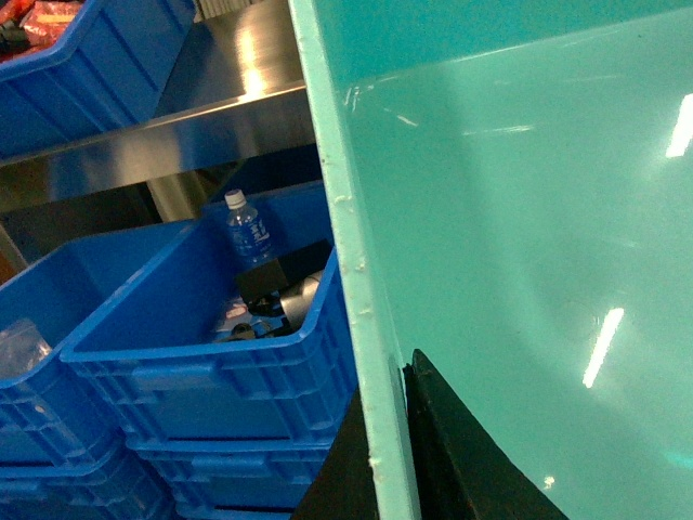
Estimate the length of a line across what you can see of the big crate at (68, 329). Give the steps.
Real span ≈ 43.1 cm
Opposite edges: (20, 473), (100, 235)
Apparent span = sqrt((100 - 20)^2 + (473 - 235)^2) = 251 px
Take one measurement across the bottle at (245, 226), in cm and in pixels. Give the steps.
Real span ≈ 5.7 cm
Opposite edges: (231, 234), (261, 219)
Apparent span = sqrt((261 - 231)^2 + (234 - 219)^2) = 34 px
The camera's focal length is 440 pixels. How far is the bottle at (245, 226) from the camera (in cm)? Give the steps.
Distance from the camera = focal length * real span / apparent span = 440 * 5.7 / 34 = 73.8 cm
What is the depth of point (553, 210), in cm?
15.7
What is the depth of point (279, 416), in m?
0.493
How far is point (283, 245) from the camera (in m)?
0.849
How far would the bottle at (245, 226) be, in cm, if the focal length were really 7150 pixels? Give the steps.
Distance from the camera = focal length * real span / apparent span = 7150 * 5.7 / 34 = 1198.7 cm
